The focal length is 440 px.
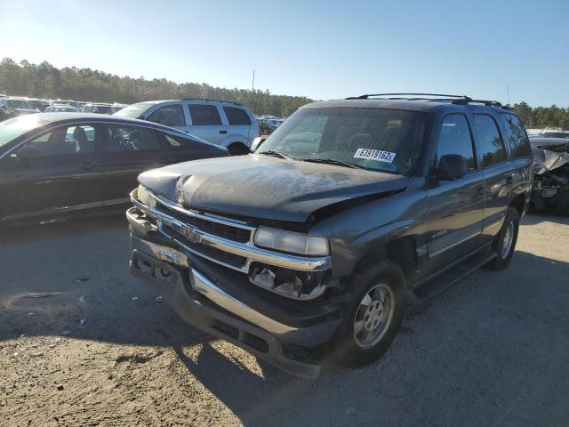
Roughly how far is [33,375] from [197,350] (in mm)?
1099

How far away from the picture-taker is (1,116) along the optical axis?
20359 millimetres

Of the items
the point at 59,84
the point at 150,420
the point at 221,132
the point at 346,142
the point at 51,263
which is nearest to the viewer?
the point at 150,420

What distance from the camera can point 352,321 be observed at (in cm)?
287

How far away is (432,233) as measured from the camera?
367 cm

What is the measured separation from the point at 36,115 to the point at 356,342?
18.4 ft

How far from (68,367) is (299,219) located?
77.3 inches

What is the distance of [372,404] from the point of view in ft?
9.50

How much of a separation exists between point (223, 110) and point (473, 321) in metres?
8.91

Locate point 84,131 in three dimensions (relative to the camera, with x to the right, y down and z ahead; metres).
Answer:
(-2.76, -1.14, 6.14)

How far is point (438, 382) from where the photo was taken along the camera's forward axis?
3197mm

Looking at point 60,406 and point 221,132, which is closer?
point 60,406

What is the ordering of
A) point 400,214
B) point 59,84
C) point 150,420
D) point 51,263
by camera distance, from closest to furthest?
1. point 150,420
2. point 400,214
3. point 51,263
4. point 59,84

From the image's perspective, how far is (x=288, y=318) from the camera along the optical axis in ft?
8.26

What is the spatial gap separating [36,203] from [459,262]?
505cm

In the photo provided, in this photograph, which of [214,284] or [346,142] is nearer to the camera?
[214,284]

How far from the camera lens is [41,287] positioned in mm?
4254

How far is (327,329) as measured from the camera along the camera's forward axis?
2.65 metres

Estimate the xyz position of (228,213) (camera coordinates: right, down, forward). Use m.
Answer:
(-0.35, 0.00, 2.77)

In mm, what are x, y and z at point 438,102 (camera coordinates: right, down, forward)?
(1448, -1039, 4164)

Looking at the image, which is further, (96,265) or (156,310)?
(96,265)

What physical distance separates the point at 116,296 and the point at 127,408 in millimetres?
1648

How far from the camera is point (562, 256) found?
6590 millimetres
